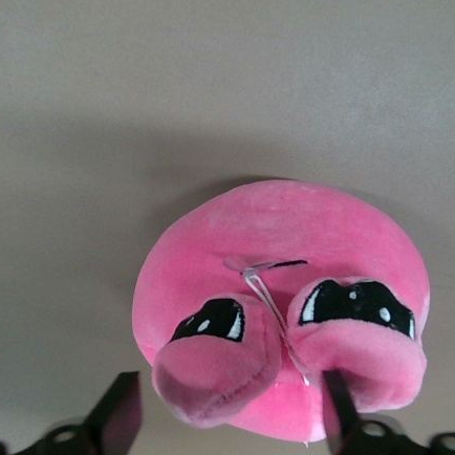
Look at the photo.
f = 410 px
Question: The plush, left or right of the fingertips, and how much? Tell me briefly.
Answer: Roughly 2.5 centimeters to the right.

Question: how far do the fingers have to go forward to get to the plush
Tell me briefly.
Answer: 3.1 centimeters or so.

